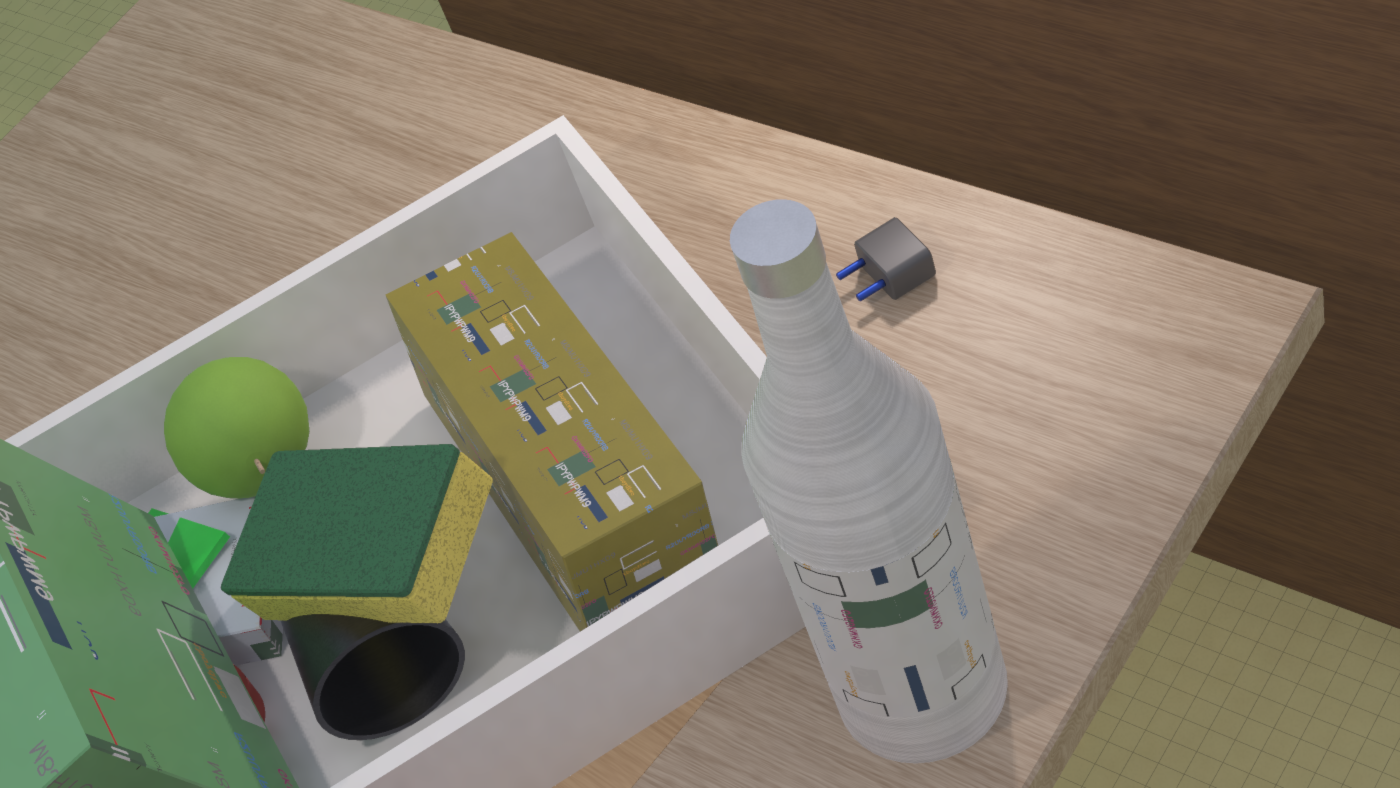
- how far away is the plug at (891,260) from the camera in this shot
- 110.2 centimetres
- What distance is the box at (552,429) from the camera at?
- 100.5 centimetres
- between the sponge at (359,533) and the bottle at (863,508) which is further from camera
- the sponge
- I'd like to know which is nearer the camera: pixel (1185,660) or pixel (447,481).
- pixel (447,481)
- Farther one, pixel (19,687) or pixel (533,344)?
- pixel (533,344)
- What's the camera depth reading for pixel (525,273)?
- 107.6 centimetres
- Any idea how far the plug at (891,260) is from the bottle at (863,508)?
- 31.9 centimetres
